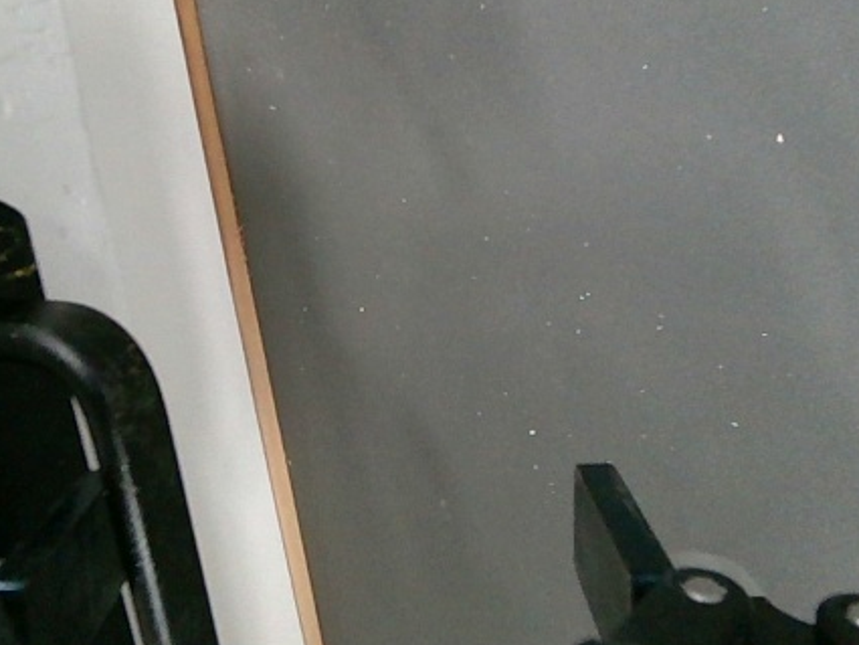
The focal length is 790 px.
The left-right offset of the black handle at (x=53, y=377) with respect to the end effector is 5.1 cm to the left.
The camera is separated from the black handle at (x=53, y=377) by 13.8 cm.
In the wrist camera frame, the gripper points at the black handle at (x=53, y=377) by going up.
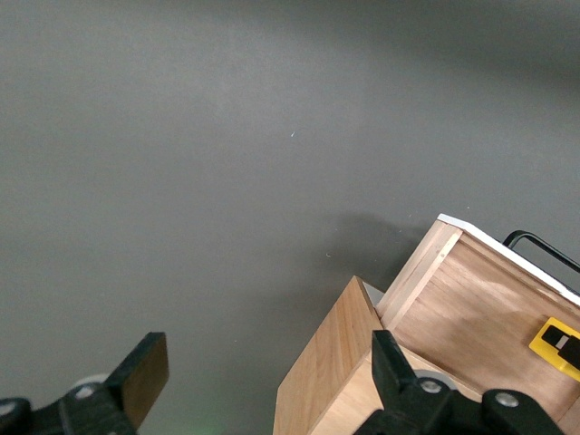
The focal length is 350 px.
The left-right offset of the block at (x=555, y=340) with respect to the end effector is 33.9 cm to the right.
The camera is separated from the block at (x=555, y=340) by 43.7 cm.
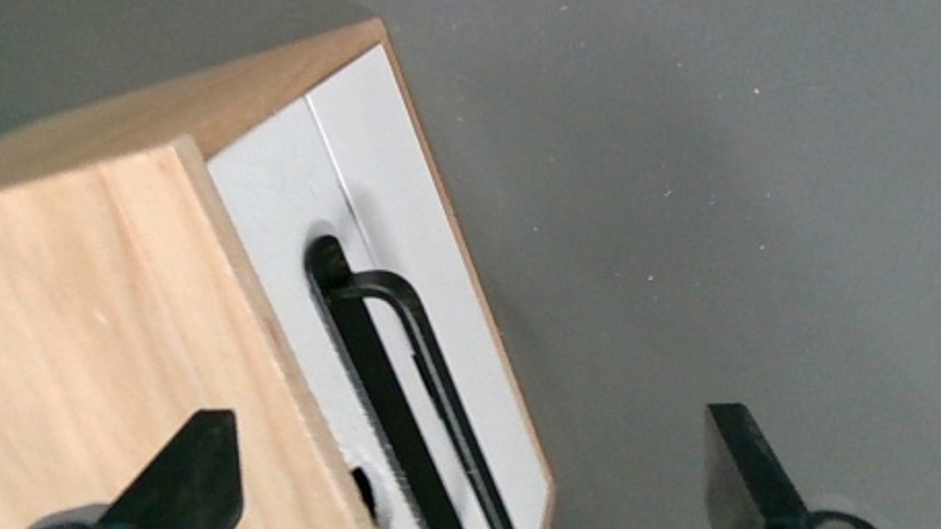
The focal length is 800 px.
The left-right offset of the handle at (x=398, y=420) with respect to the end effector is 4.6 cm to the left.
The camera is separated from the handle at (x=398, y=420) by 35.1 cm.
